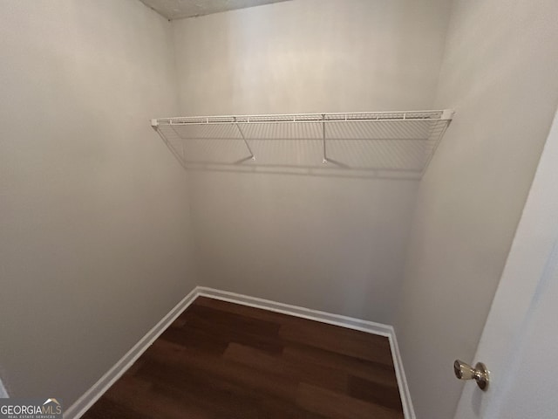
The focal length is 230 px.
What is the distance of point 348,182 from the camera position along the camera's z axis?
5.31 ft

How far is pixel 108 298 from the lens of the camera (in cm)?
146

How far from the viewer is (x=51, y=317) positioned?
1.17 metres

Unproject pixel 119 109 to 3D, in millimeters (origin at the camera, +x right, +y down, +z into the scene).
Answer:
(-961, -599, 1409)

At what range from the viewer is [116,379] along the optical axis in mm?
1523

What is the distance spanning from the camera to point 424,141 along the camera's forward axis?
1.43m

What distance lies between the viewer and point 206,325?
77.7 inches

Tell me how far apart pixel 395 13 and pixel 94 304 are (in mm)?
2386

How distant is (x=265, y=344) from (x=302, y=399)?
1.51 feet

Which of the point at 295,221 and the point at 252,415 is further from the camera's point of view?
the point at 295,221

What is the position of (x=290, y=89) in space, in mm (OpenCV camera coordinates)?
(78, -794, 1554)

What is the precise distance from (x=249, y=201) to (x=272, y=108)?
704 millimetres

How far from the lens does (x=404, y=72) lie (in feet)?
4.47

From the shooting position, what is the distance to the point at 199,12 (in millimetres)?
1584

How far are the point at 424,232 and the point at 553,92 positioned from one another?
93cm

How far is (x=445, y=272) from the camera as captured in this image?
101 centimetres

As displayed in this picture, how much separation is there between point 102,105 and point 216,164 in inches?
30.6

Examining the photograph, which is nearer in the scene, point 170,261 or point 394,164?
point 394,164

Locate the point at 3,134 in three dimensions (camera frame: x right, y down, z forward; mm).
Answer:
(-1106, -300, 944)

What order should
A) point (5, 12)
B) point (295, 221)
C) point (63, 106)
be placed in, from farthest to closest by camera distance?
point (295, 221) → point (63, 106) → point (5, 12)

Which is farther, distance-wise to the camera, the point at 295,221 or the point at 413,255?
the point at 295,221

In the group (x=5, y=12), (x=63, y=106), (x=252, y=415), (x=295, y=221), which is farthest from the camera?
(x=295, y=221)

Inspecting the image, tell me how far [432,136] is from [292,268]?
1.33 meters
